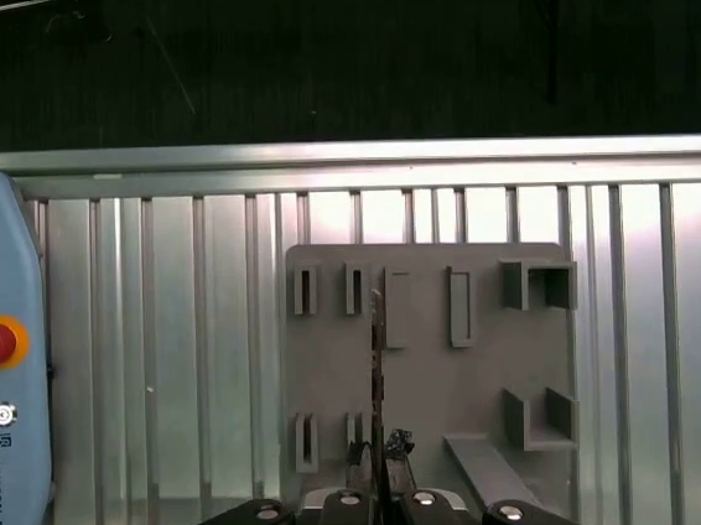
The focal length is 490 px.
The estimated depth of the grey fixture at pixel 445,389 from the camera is 362mm.
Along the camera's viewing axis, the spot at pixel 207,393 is 365mm out.
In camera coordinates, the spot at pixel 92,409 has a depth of 363mm.
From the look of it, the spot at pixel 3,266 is 329mm from the camera.
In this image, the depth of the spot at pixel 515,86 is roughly 1142mm.
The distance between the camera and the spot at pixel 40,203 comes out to 365mm.
